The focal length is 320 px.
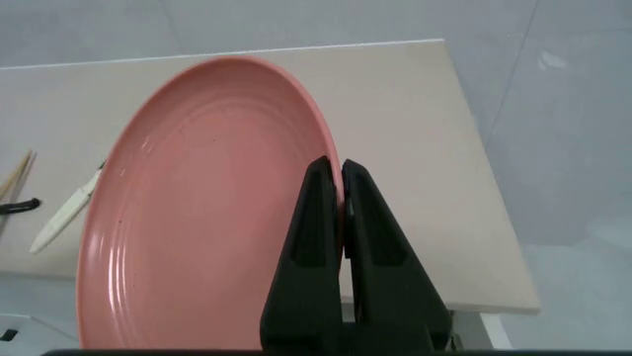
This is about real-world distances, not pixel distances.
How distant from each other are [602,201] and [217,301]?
4.161 ft

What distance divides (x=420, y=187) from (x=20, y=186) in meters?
0.619

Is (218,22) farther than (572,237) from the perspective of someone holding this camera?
No

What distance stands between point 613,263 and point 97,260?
1.385m

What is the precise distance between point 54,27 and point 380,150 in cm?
89.8

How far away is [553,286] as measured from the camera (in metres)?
1.012

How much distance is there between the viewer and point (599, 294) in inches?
38.52

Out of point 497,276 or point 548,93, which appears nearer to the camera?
point 497,276

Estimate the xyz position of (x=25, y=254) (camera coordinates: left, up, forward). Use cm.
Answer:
(37.8, -10.0, 42.3)

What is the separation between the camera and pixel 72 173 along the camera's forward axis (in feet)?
1.738

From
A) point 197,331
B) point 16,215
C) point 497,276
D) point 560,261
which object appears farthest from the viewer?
point 560,261

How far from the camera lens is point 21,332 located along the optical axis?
76.4 centimetres

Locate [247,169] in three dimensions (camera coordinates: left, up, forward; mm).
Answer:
(33, 4, 162)

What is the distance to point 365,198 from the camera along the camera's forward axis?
10.3cm

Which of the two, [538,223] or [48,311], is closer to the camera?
[48,311]

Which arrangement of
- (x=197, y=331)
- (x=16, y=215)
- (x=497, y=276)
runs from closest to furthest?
1. (x=197, y=331)
2. (x=497, y=276)
3. (x=16, y=215)

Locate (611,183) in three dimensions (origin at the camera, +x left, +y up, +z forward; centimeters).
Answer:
(-87.2, -1.4, 94.2)

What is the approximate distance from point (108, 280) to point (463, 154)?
426 mm

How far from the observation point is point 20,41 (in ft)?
2.842

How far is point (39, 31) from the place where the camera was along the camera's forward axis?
2.737 feet

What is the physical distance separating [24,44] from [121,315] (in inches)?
42.13

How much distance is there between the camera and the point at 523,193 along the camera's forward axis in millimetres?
1020

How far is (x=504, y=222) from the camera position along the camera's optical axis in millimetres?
363
